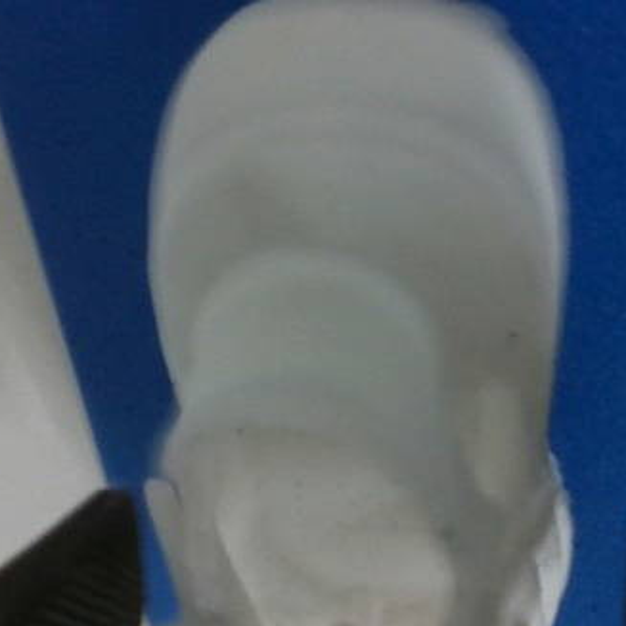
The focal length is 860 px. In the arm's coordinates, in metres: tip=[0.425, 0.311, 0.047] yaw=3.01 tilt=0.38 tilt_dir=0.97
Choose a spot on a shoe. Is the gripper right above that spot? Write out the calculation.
Shoe: at (357, 364)
Going straight down, the gripper lands at: (400, 487)
Offset right in the image ≈ -0.009 m
Offset up in the image ≈ 0.013 m
Image right, in the arm's axes = (cos(yaw), sin(yaw)) = (cos(3.01), sin(3.01)) = (-0.991, 0.131)
Image up, in the arm's axes = (-sin(yaw), cos(yaw)) = (-0.131, -0.991)
Move = offset right × image right + offset up × image up = -0.009 × (-0.991, 0.131) + 0.013 × (-0.131, -0.991) = (0.007, -0.014) m
New position = tip + move = (0.425, 0.311) + (0.007, -0.014) = (0.432, 0.297) m
Distance to move = √(0.007² + (-0.014)²) = 0.016 m
Lined up (within 0.02 m)? 0.016 < 0.02, so yes
